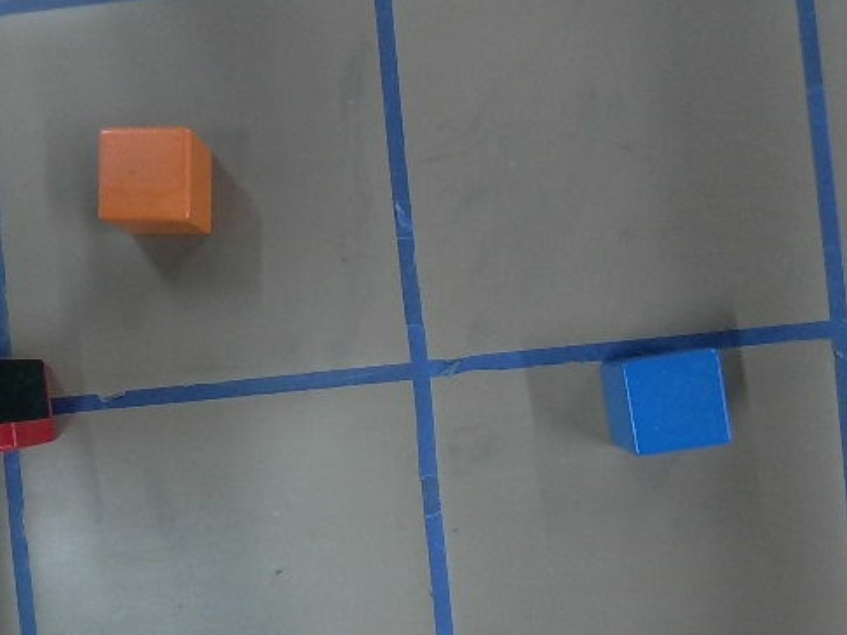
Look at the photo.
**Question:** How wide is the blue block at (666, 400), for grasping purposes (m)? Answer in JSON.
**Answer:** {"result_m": 0.061}

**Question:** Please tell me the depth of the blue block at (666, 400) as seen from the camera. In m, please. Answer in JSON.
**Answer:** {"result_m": 0.414}

